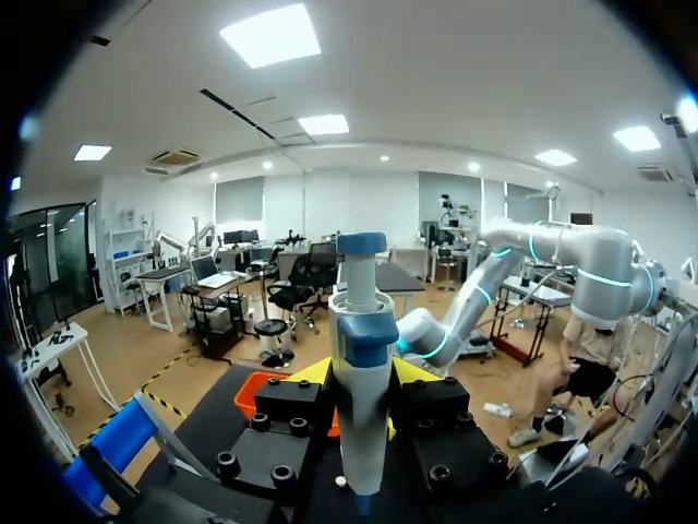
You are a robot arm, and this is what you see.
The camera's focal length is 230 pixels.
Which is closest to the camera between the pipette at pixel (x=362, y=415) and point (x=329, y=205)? the pipette at pixel (x=362, y=415)
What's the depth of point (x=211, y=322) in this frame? It's roughly 2.25m from the lens.
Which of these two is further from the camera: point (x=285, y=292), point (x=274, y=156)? The more distant is point (x=274, y=156).
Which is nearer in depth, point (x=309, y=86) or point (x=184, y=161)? The nearer one is point (x=309, y=86).
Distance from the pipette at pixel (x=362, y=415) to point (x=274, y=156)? About 4.39m.
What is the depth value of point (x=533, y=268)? Looks like 3.09m.
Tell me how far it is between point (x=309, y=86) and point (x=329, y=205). Approximately 3.37m.
